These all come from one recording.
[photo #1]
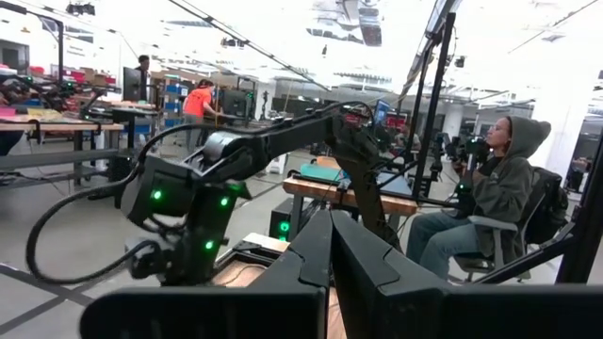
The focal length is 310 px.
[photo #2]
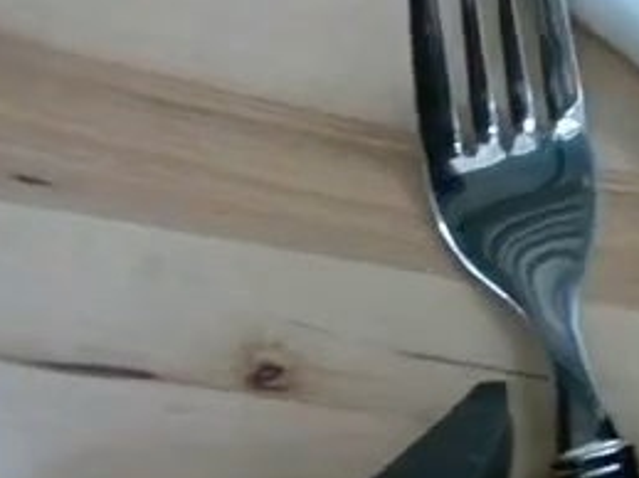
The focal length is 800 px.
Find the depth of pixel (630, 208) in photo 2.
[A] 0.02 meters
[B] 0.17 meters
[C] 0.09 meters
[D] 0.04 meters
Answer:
C
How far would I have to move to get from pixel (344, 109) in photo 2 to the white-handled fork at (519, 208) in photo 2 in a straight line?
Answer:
0.02 meters.
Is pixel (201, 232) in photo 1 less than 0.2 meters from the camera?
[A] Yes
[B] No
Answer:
B
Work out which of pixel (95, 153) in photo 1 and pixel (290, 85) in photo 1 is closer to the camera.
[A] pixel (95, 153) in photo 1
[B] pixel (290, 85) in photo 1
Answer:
A
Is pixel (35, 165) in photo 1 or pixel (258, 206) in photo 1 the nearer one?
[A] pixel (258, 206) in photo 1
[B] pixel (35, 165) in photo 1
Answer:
B
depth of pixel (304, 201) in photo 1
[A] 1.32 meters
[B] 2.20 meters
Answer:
B
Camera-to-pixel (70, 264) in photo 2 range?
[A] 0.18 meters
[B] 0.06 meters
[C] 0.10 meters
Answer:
C
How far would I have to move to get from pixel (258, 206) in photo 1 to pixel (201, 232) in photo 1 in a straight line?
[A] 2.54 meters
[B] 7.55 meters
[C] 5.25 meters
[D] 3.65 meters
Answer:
D
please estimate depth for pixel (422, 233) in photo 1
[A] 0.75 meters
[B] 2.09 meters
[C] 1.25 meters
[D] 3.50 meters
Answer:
B
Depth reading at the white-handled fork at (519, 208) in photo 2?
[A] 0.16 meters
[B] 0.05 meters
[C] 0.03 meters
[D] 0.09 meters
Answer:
D
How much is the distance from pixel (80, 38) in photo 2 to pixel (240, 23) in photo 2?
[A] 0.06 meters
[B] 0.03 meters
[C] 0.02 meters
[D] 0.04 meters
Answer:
C
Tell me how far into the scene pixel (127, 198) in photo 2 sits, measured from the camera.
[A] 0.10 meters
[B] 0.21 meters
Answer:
A
